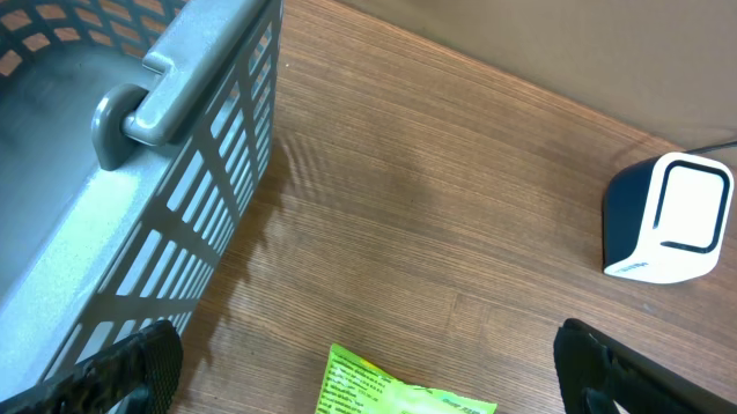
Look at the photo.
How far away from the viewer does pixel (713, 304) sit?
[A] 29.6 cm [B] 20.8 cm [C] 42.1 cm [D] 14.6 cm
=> C
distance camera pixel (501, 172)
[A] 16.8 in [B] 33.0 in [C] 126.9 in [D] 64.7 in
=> A
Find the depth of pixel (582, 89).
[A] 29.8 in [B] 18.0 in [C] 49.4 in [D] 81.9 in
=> B
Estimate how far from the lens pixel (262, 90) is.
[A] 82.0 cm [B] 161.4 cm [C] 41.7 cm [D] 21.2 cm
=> D
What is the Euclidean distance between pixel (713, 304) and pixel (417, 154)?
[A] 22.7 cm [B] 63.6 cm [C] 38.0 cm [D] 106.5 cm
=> C
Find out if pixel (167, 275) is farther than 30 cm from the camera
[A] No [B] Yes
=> A
